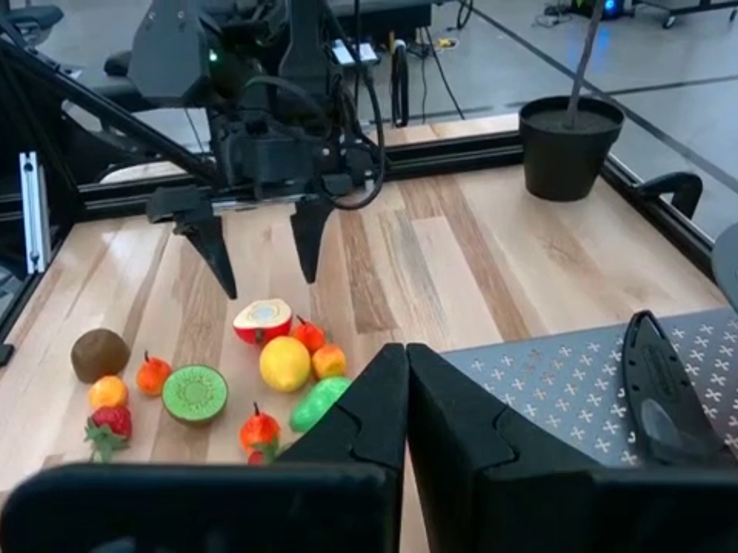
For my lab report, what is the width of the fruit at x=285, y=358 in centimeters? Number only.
4.1
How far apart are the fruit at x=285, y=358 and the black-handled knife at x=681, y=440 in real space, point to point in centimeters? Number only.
28.6
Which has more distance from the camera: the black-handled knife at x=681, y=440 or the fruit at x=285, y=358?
fruit
